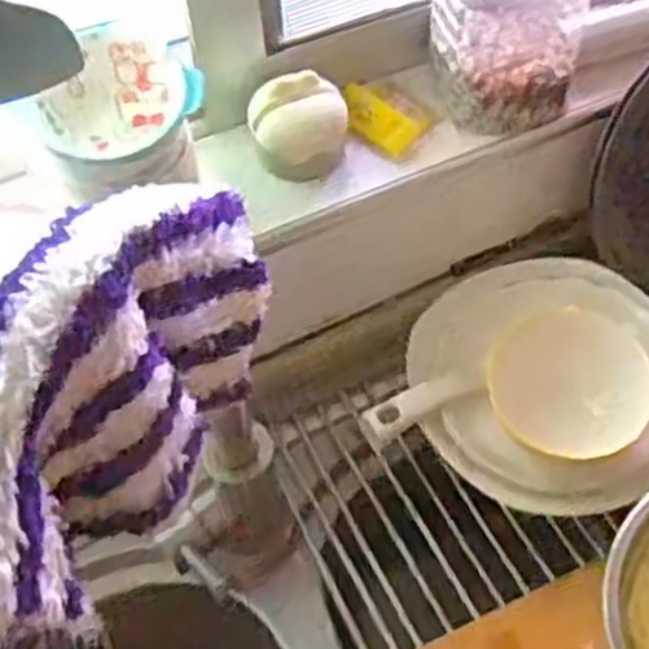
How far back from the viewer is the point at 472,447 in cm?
67.1

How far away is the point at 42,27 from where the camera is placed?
47.1 centimetres

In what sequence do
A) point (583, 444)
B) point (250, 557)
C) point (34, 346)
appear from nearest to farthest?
point (34, 346) < point (583, 444) < point (250, 557)

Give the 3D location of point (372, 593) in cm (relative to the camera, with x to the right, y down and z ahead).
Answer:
(3.4, 17.9, 65.9)

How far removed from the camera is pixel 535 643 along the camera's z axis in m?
0.605

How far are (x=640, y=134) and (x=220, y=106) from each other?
343 millimetres

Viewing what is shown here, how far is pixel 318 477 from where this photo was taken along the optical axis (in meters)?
0.709

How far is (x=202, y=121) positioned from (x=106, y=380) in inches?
14.56

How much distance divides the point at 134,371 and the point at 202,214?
0.287ft

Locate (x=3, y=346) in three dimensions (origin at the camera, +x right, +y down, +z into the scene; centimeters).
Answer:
(-10.3, 0.6, 32.9)

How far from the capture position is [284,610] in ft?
2.209

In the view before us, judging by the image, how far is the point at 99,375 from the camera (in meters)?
0.359

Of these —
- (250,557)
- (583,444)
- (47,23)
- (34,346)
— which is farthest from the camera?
(250,557)

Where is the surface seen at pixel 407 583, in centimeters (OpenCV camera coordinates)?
(5.8, 17.4, 66.3)

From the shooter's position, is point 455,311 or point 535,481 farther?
point 455,311

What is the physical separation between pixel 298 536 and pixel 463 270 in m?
0.245

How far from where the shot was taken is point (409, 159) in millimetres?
675

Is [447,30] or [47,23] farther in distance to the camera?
[447,30]

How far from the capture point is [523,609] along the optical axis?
2.014ft

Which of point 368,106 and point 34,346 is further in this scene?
point 368,106

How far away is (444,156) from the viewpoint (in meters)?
0.680

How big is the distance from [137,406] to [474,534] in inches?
14.59

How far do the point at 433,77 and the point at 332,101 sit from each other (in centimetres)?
10.5
